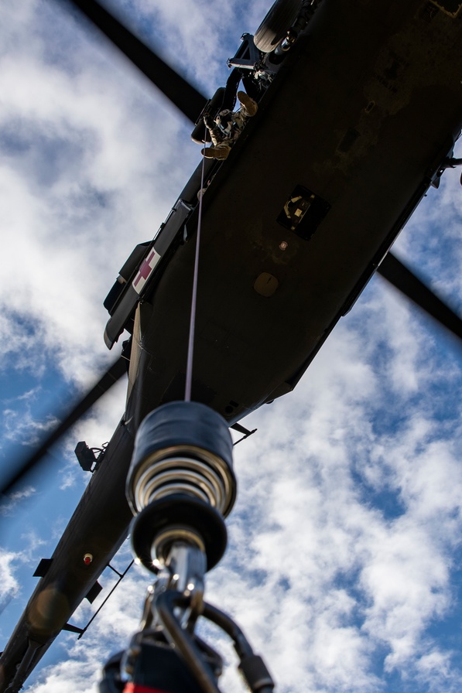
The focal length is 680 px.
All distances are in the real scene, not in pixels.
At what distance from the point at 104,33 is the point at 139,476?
7397mm

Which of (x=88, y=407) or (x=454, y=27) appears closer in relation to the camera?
(x=454, y=27)

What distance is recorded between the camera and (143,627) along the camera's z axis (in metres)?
1.77

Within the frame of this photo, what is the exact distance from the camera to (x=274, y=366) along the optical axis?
791 cm

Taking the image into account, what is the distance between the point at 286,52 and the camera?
7.57 metres

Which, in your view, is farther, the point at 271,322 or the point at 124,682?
the point at 271,322

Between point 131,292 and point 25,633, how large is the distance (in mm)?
4997

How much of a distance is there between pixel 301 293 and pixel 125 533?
150 inches

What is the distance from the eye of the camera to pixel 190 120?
897 centimetres

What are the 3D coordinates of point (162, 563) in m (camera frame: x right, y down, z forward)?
(-0.19, 0.59, 1.86)

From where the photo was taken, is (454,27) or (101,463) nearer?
(454,27)

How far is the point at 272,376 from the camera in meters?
7.94

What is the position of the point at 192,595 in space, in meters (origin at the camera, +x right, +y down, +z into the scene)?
(-0.09, 0.61, 1.65)

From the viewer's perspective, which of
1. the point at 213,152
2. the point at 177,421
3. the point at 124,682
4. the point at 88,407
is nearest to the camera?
the point at 124,682

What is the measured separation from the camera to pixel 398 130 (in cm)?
755

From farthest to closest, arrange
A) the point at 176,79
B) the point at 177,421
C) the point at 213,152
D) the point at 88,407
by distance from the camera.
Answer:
the point at 88,407 → the point at 176,79 → the point at 213,152 → the point at 177,421

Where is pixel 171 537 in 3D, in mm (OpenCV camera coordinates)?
(-163, 525, 1870)

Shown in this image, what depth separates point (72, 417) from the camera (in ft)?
34.8

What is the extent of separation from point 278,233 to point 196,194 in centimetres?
123

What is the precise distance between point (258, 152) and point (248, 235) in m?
0.90

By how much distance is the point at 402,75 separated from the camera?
7.40 m

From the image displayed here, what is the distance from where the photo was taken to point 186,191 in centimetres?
835

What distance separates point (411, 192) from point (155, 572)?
6785 millimetres
